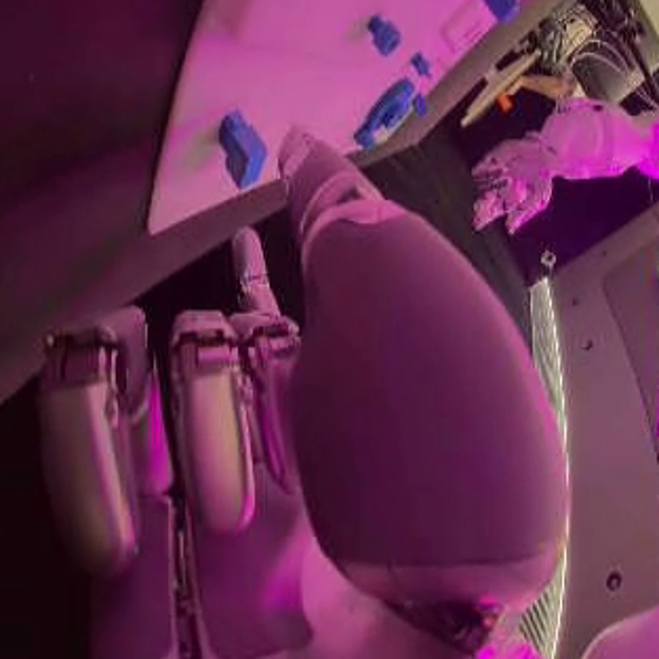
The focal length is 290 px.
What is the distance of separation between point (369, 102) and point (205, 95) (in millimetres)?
190

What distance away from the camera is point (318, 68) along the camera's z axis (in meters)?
0.133

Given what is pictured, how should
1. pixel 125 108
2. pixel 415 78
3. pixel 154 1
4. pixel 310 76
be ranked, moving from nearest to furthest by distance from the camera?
1. pixel 154 1
2. pixel 125 108
3. pixel 310 76
4. pixel 415 78

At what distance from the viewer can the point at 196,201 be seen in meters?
0.165

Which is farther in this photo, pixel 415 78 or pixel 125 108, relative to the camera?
pixel 415 78

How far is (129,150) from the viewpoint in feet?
0.296

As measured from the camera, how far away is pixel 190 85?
8.3 cm

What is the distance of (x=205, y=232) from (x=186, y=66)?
0.545 feet

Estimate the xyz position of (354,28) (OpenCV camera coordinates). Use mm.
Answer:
(12, -114, 103)

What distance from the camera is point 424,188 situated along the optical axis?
59.44 inches

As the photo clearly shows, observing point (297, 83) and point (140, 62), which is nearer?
point (140, 62)

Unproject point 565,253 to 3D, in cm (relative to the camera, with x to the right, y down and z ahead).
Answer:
(230.2, -51.7, 216.1)

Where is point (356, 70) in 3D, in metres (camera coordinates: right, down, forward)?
(0.019, -0.142, 0.161)

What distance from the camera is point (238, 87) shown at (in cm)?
10.4

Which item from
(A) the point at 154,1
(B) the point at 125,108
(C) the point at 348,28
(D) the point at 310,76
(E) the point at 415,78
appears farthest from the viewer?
(E) the point at 415,78

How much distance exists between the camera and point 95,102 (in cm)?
6.1

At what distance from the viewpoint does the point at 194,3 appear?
0.059 m

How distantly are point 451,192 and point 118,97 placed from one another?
6.732 feet

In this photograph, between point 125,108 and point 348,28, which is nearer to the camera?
point 125,108

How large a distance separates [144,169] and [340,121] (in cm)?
18.1

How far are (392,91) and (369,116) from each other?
3.4 centimetres

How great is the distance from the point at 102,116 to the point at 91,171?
2.3 centimetres

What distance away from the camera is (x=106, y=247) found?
0.128 m
